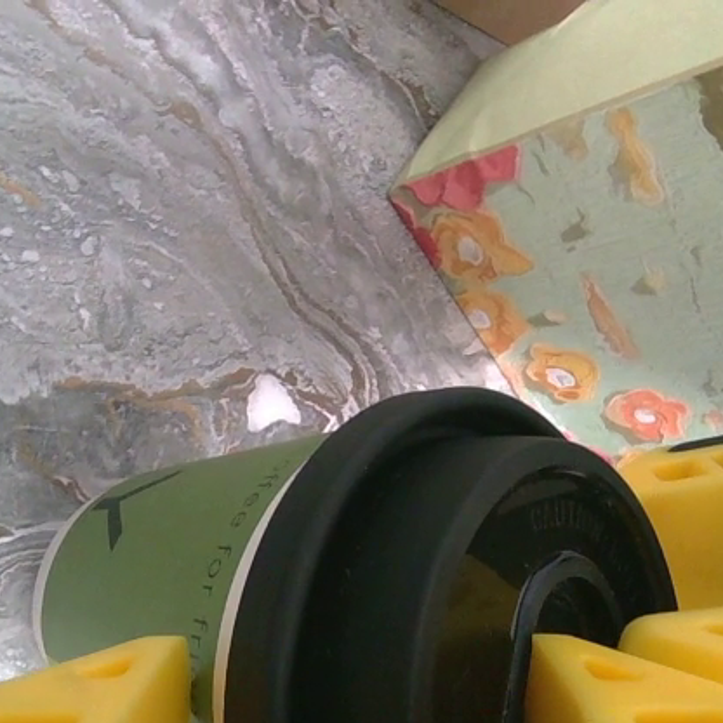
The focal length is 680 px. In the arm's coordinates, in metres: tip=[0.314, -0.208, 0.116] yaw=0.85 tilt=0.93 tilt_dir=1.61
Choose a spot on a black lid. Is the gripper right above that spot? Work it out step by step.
Black lid: pixel (423, 609)
Going straight down, the gripper lands at: (355, 674)
Error right in the picture ≈ -0.005 m, ignoring height (the point only appears right of the landing spot because of the viewpoint)
Error up in the picture ≈ 0.010 m
Picture right, in the arm's axes = (cos(yaw), sin(yaw)) = (cos(0.85), sin(0.85)) = (0.660, 0.751)
Picture up, in the arm's axes = (-sin(yaw), cos(yaw)) = (-0.751, 0.660)
Move = error right · picture right + error up · picture up = -0.005 · (0.660, 0.751) + 0.010 · (-0.751, 0.660) = (-0.011, 0.003) m
Goal = tip + move = (0.314, -0.208) + (-0.011, 0.003) = (0.303, -0.205) m
Distance to move = √((-0.011)² + 0.003²) = 0.011 m
Lined up (within 0.02 m)? 0.011 < 0.02, so yes
